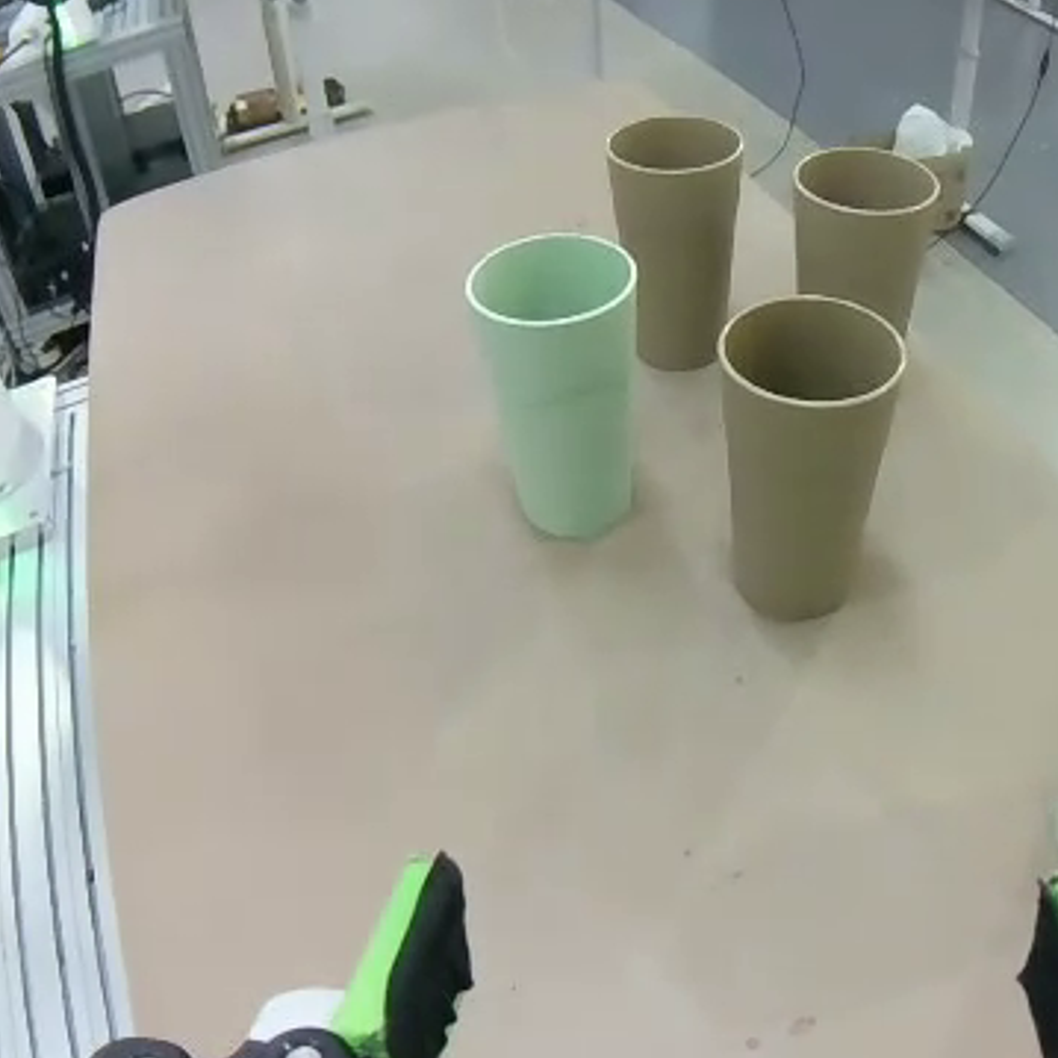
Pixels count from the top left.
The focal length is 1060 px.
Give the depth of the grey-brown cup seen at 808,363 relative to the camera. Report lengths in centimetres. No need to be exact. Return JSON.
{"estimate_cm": 53}
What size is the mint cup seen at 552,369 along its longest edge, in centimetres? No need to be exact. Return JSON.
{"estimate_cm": 17}
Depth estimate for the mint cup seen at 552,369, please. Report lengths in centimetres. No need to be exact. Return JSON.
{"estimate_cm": 52}
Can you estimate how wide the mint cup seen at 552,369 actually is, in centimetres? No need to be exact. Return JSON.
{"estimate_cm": 7}
